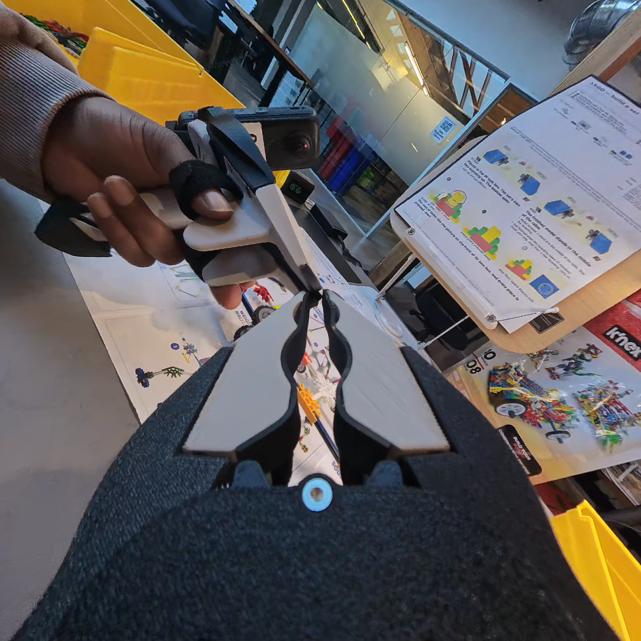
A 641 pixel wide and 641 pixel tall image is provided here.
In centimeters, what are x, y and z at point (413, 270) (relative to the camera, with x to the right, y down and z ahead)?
(136.4, -73.0, 393.1)

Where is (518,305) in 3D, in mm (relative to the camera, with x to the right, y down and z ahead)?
(300, -22, 406)

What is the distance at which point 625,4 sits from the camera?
1950 millimetres

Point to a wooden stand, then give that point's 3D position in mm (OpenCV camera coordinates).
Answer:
(514, 337), at (296, 25, 409)

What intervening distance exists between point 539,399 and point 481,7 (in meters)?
5.05

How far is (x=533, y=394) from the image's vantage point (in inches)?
16.54

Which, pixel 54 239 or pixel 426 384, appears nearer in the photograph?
pixel 426 384

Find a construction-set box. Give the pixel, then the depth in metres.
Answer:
(555, 399), 0.399 metres

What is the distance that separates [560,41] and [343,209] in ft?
9.74

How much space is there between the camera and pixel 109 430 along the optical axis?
0.16 metres

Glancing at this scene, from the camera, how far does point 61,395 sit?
0.527 ft

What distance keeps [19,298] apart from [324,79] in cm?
618.2

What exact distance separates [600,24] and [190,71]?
136.99 inches

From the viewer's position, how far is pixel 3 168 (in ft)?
0.50

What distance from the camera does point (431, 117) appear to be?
370.2cm

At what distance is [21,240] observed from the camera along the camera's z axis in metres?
0.20

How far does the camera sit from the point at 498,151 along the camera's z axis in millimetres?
458

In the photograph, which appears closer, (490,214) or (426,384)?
(426,384)

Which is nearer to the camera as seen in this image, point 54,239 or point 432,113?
point 54,239
